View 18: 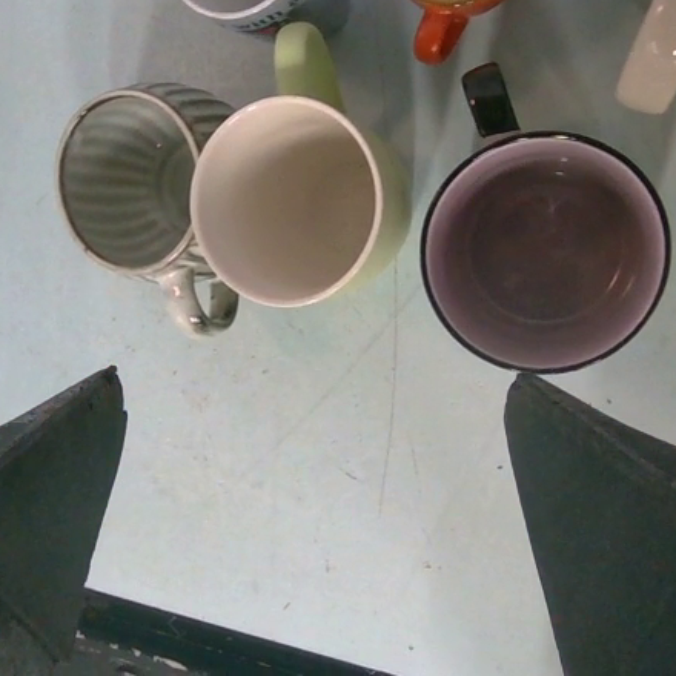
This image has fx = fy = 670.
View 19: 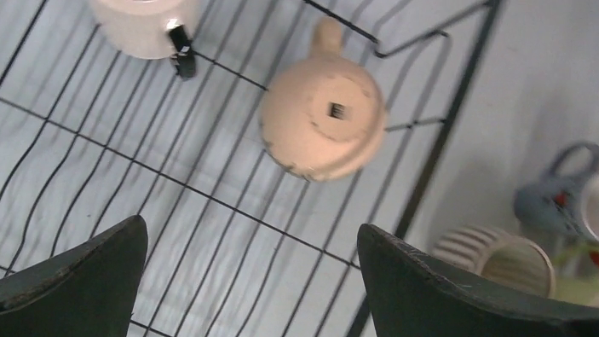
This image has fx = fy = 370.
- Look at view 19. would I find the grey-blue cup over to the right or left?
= right
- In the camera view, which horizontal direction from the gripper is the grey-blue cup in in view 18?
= left
